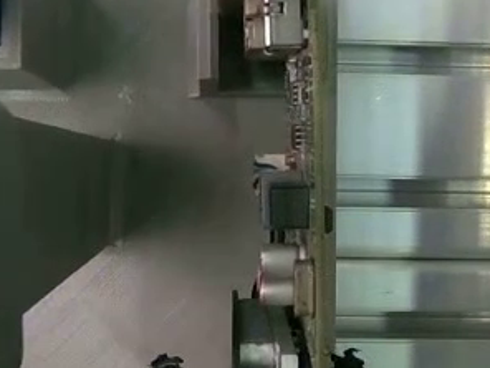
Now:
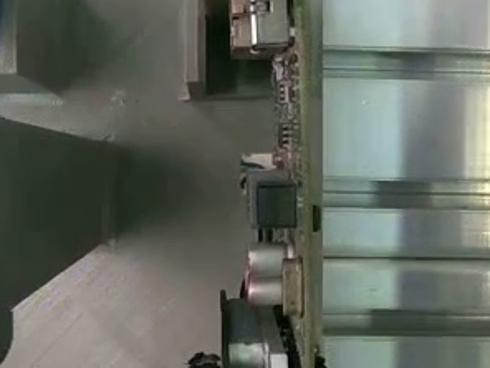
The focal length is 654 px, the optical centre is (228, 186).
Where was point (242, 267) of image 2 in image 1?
[254, 268]
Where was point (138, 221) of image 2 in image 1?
[146, 221]
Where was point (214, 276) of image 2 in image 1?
[225, 276]
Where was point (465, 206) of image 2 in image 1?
[483, 205]
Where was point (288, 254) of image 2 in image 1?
[300, 255]
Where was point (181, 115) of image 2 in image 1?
[191, 112]
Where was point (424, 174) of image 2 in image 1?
[440, 173]
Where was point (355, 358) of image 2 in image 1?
[369, 362]
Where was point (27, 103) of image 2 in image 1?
[32, 100]
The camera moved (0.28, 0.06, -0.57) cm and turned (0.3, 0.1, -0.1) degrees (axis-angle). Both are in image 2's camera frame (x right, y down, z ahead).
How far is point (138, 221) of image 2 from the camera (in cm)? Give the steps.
In image 1: (146, 221)
Lens distortion: small
Without the rotation = (146, 221) rotated by (-0.3, -0.1, 0.1) degrees = (145, 224)
Parallax in x = 145 − 138 = 7 px, too small to triangulate
Depth ≈ 19.4 cm
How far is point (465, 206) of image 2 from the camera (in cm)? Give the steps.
In image 1: (483, 205)
Lens distortion: small
Without the rotation = (483, 205) rotated by (-0.3, -0.1, 0.1) degrees = (482, 209)
Parallax in x = 482 − 465 = 17 px
Pixels from centre = 482 − 228 = 254 px
Depth = (focal length × move right − pixels from centre × move ahead) ÷ parallax = (654 × 0.28 − 254 × (-0.57)) ÷ 17 = (183.12 − (-144.78)) ÷ 17 = 327.9 ÷ 17 = 19.3 cm
